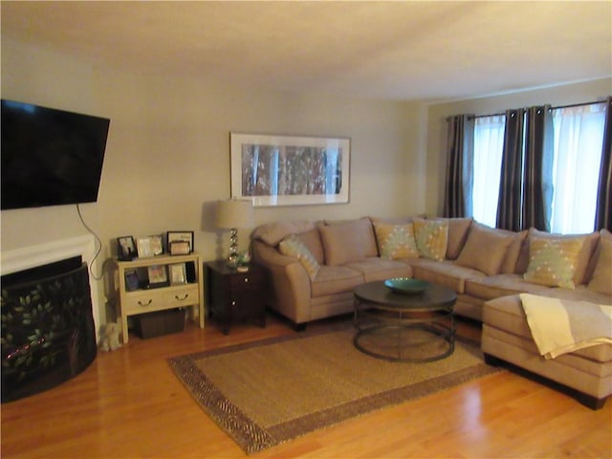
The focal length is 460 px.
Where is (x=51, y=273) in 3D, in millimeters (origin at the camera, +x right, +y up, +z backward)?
(-1775, -303, -3211)

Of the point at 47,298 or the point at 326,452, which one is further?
the point at 47,298

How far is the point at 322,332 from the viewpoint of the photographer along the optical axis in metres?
4.16

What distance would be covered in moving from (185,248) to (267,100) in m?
1.75

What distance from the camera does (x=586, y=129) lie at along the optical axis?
424 cm

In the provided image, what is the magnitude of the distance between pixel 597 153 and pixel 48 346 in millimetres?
4732

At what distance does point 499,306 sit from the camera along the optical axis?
335cm

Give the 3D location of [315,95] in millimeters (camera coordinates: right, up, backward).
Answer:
(99, 1471, -5047)

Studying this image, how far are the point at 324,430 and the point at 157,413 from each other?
1.01 metres

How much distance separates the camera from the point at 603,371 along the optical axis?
109 inches

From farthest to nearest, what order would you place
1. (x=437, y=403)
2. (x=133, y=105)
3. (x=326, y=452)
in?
1. (x=133, y=105)
2. (x=437, y=403)
3. (x=326, y=452)

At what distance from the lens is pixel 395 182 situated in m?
5.83

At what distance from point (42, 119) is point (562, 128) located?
4403mm

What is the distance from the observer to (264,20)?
8.63ft

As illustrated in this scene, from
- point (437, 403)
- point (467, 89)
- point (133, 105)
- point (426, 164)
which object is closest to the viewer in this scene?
point (437, 403)

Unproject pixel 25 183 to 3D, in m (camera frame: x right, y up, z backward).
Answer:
(-1.76, 0.29, -2.88)

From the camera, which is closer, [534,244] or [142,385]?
[142,385]

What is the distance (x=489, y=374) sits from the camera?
3.31 meters

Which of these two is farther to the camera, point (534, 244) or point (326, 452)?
point (534, 244)

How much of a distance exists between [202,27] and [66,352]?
2336 mm

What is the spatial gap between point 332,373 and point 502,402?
3.71 feet

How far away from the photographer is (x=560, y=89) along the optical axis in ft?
14.5

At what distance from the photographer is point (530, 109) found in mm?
4582
